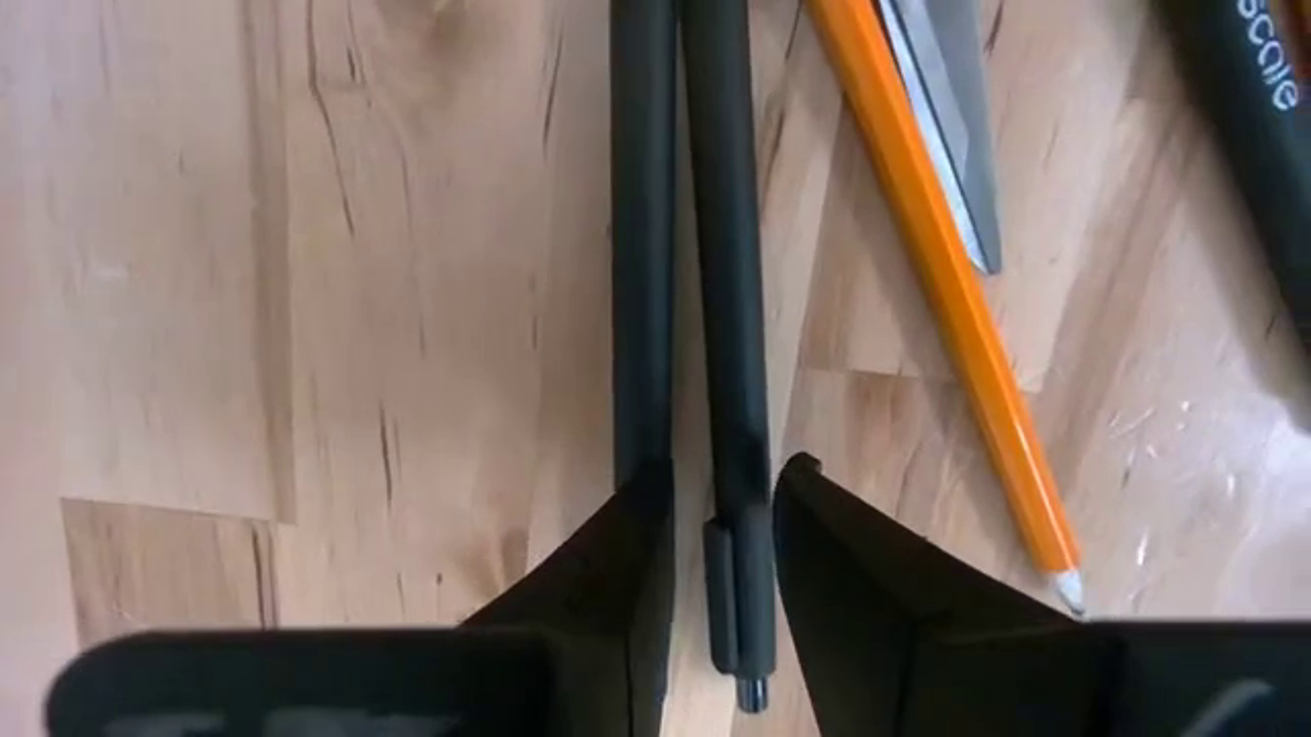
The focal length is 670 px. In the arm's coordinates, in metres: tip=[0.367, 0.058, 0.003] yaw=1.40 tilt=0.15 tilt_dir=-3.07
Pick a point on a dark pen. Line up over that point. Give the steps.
Dark pen: pixel (728, 308)
Spot straight below the gripper: (731, 480)
Error right in the picture ≈ -0.001 m
Error up in the picture ≈ 0.029 m
Picture right, in the arm's axes = (cos(yaw), sin(yaw)) = (cos(1.40), sin(1.40)) = (0.170, 0.985)
Picture up, in the arm's axes = (-sin(yaw), cos(yaw)) = (-0.985, 0.170)
Move = error right × picture right + error up × picture up = -0.001 × (0.170, 0.985) + 0.029 × (-0.985, 0.170) = (-0.029, 0.004) m
Goal = tip + move = (0.367, 0.058) + (-0.029, 0.004) = (0.338, 0.062) m
Distance to move = √((-0.029)² + 0.004²) = 0.029 m
Lined up before the move (within 0.02 m)? 0.029 ≥ 0.02, so no
